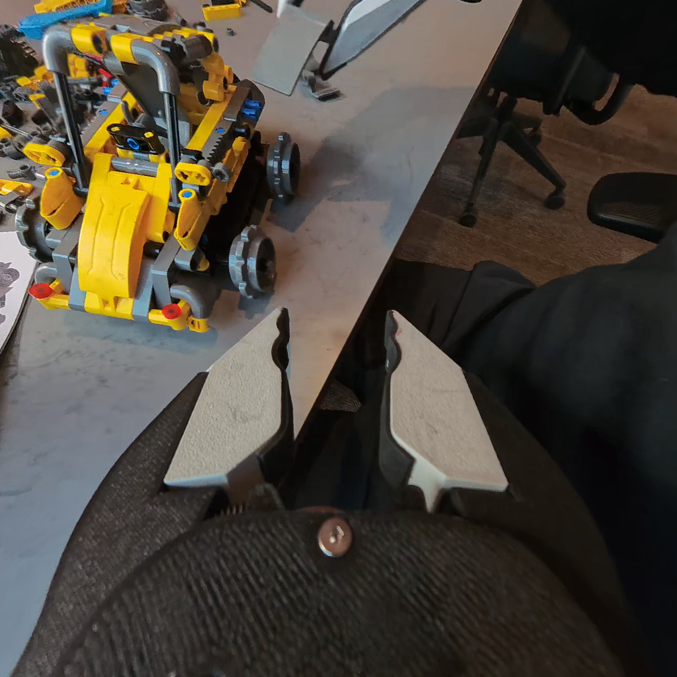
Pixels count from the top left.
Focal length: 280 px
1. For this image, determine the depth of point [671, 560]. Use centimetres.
9.3 centimetres.
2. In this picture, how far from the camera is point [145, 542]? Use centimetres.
5.2 centimetres.
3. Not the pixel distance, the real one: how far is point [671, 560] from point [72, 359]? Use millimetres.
269 millimetres.
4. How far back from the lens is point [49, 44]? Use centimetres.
11.6 centimetres.
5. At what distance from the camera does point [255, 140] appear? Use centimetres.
18.8 centimetres.
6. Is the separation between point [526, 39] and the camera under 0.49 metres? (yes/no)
No.
